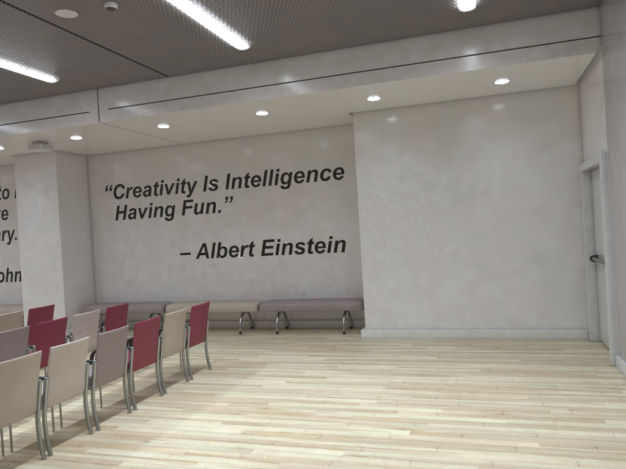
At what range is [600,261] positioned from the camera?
6.58 m

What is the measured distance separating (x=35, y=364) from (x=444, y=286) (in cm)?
562

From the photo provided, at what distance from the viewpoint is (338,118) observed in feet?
28.8

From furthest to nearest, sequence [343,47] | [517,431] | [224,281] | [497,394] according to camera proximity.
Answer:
[224,281], [343,47], [497,394], [517,431]

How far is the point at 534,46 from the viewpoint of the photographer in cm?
620

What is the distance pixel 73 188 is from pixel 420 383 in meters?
7.90

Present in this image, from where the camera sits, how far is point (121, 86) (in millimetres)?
7887

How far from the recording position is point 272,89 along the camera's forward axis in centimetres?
718

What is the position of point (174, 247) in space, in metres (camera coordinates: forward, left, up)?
(10.41, 2.66, -0.24)

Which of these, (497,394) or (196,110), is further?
(196,110)

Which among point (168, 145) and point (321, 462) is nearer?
point (321, 462)

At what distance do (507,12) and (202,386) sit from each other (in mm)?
5421

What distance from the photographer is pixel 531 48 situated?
6.20 meters

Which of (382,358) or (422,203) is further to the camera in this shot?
(422,203)

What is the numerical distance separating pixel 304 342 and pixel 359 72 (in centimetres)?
406

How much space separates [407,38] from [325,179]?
332 cm

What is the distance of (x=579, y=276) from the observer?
7.51m

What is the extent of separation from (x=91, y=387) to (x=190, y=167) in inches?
234

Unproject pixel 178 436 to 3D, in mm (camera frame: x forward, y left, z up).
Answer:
(4710, 1171, -1751)

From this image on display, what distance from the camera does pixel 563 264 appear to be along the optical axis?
7570 mm

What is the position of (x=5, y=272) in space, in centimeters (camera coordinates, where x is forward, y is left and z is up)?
(1169, 662, -81)

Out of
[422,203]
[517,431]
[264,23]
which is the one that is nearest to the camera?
[517,431]

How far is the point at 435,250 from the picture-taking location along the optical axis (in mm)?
8098
